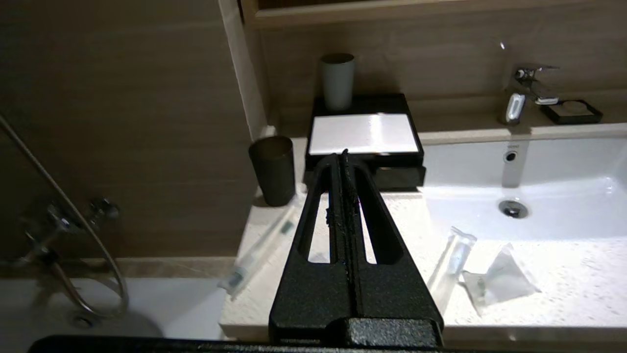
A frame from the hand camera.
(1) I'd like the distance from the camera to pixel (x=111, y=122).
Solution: 22.9 inches
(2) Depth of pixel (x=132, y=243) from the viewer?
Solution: 32.1 inches
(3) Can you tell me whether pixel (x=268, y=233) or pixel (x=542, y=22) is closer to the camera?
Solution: Pixel (x=268, y=233)
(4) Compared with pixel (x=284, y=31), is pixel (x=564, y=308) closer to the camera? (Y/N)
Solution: Y
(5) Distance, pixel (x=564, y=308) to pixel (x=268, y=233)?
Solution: 16.3 inches
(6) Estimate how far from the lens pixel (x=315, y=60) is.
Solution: 28.7 inches
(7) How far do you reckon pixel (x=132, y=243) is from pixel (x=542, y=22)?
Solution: 42.1 inches
